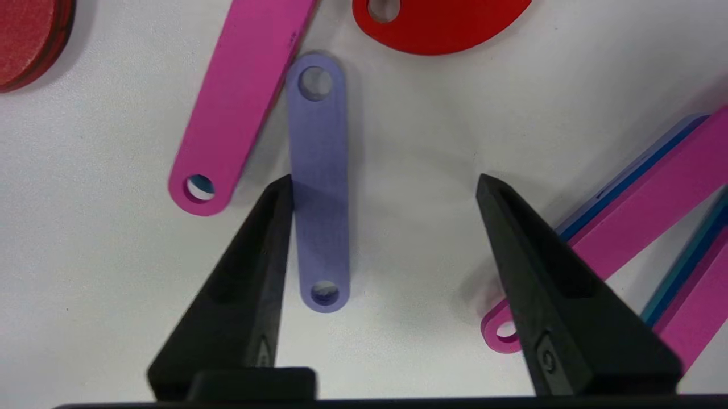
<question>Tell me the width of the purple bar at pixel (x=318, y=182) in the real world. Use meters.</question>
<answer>I'd say 0.018 m.</answer>
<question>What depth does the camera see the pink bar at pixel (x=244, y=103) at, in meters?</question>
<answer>Its depth is about 0.107 m.</answer>
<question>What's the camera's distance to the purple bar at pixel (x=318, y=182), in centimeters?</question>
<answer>Roughly 12.0 cm from the viewpoint.</answer>
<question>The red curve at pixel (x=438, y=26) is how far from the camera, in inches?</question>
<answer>4.2 in, roughly.</answer>
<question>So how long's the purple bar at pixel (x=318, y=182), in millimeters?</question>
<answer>Estimated 90 mm.</answer>
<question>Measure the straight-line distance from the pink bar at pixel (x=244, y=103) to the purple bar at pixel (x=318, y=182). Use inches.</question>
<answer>1.3 in or so.</answer>
